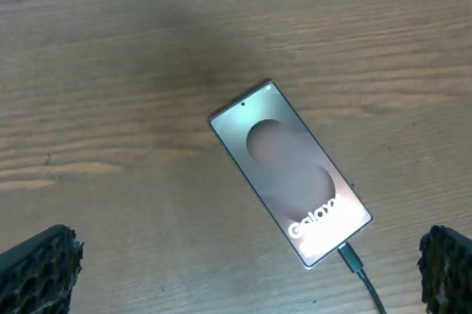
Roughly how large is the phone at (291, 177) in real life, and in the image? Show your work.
Real size ≈ 16.3 cm
Opposite edges: (236, 101), (340, 244)
Size in the image = √((340 − 236)² + (244 − 101)²) = 177 px
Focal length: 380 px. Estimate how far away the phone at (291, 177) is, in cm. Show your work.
Distance = focal length × real size / size in the image = 380 × 16.3 / 177 = 35.0 cm
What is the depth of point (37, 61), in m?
0.38
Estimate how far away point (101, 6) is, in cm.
40.4
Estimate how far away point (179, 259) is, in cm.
33.1
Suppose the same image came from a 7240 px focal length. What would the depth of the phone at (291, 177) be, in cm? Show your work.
Distance = focal length × real size / size in the image = 7240 × 16.3 / 177 = 666.7 cm
